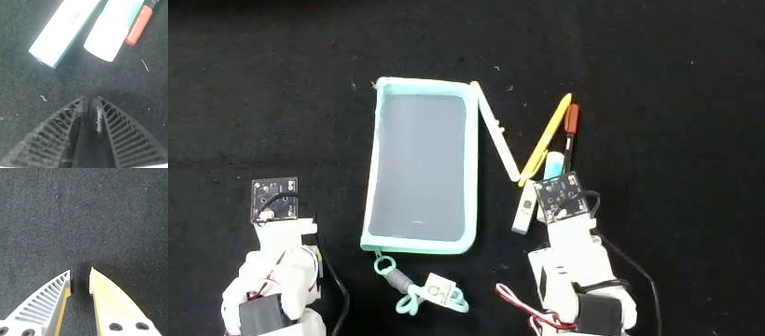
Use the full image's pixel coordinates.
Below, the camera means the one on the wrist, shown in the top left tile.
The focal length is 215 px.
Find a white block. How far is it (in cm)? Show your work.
Position in the image: (69, 18)
Endpoints: (57, 9), (83, 26)
Span in pixels = √((83 - 57)² + (26 - 9)²) = 31 px
Physical span ≈ 1.7 cm
Distance from the camera = focal length × physical span / span in pixels = 215 × 1.7 / 31 = 11.8 cm
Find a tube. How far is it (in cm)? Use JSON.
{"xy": [117, 11], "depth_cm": 13.1}
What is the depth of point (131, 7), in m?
0.133
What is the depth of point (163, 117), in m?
0.148
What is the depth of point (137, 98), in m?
0.146
